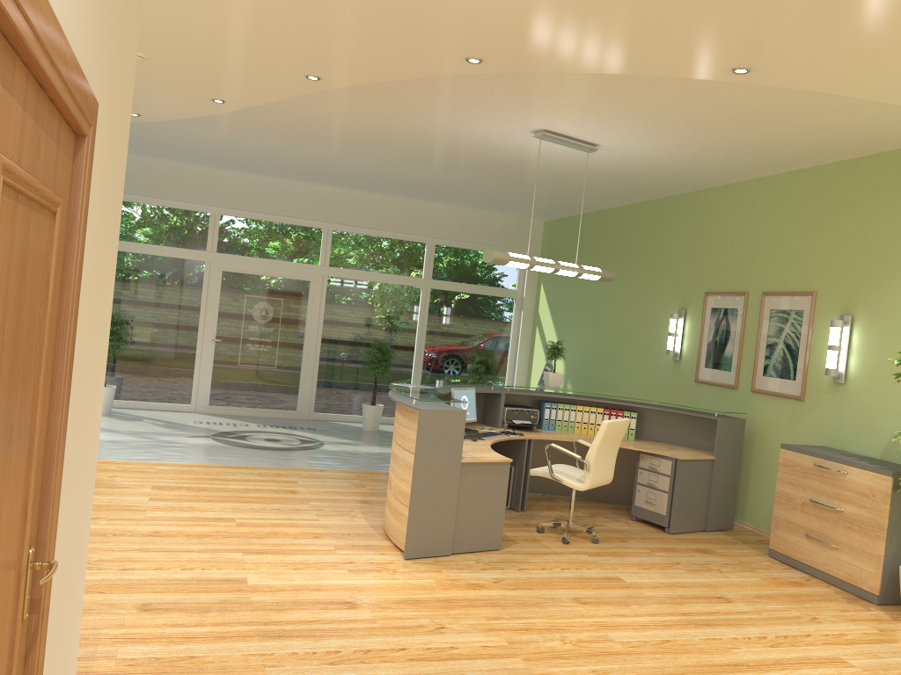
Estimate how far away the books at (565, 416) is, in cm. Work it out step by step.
Opposite edges: (567, 403), (564, 432)
Real size: about 29.5 cm
Apparent size = sqrt((567 - 564)^2 + (432 - 403)^2) = 29 px
Focal length: about 780 px
Distance = focal length * real size / apparent size = 780 * 29.5 / 29 = 793.4 cm
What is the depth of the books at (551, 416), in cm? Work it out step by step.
Opposite edges: (552, 402), (549, 430)
Real size: about 29.3 cm
Apparent size = sqrt((552 - 549)^2 + (430 - 402)^2) = 28 px
Distance = focal length * real size / apparent size = 780 * 29.3 / 28 = 816.2 cm
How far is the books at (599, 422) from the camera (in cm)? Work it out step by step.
Opposite edges: (599, 407), (596, 435)
Real size: about 29.1 cm
Apparent size = sqrt((599 - 596)^2 + (435 - 407)^2) = 28 px
Distance = focal length * real size / apparent size = 780 * 29.1 / 28 = 810.6 cm
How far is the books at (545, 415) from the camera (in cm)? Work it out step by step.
Opposite edges: (545, 401), (544, 430)
Real size: about 29.8 cm
Apparent size = sqrt((545 - 544)^2 + (430 - 401)^2) = 29 px
Distance = focal length * real size / apparent size = 780 * 29.8 / 29 = 801.5 cm
